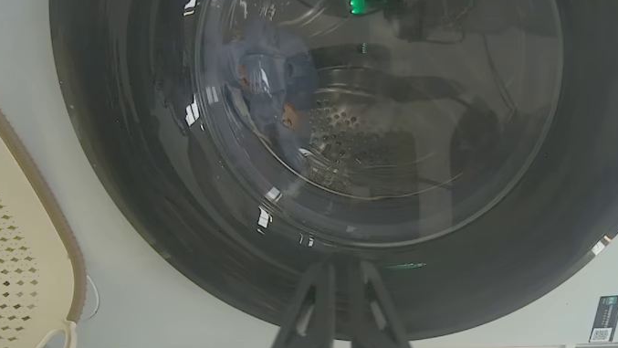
Is point [47, 332] located more distant from the camera compared to point [546, 44]?
[A] Yes
[B] No
[A]
What distance is point [607, 63] from the camera at?
[A] 12.4 inches
[B] 6.0 inches
[C] 2.9 inches
[D] 1.4 inches
[A]
does point [161, 284] sit further than 47 inches away from the lens
[A] No
[B] Yes
[A]
Next, the distance between point [172, 41] and point [546, 44].
[A] 7.4 inches
[B] 11.6 inches
[B]
Could you estimate how far point [449, 126] is from the camera?
[A] 15.5 inches
[B] 9.5 inches
[A]
